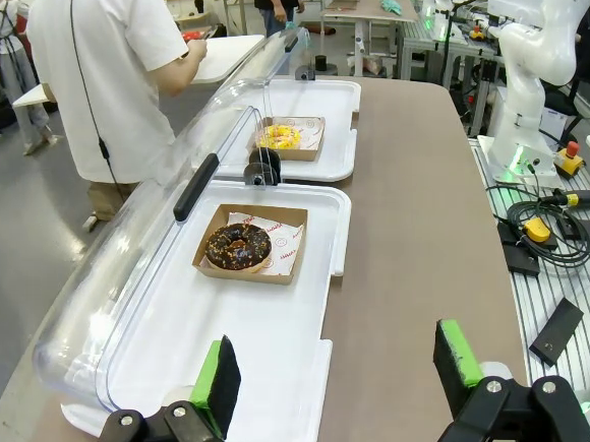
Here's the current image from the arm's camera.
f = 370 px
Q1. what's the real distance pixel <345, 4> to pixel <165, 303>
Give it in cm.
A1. 233.7

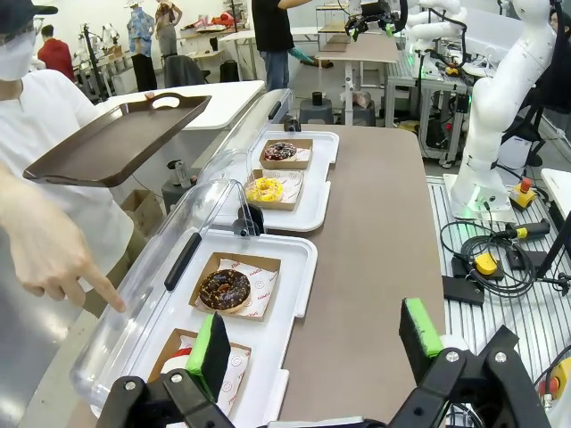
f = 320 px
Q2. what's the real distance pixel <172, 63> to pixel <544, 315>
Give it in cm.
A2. 383.9

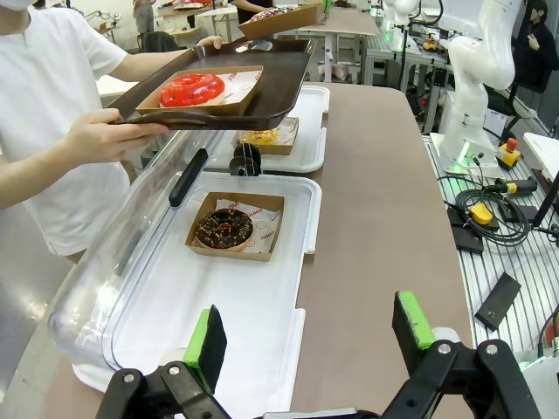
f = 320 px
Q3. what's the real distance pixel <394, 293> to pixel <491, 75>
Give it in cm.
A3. 64.9

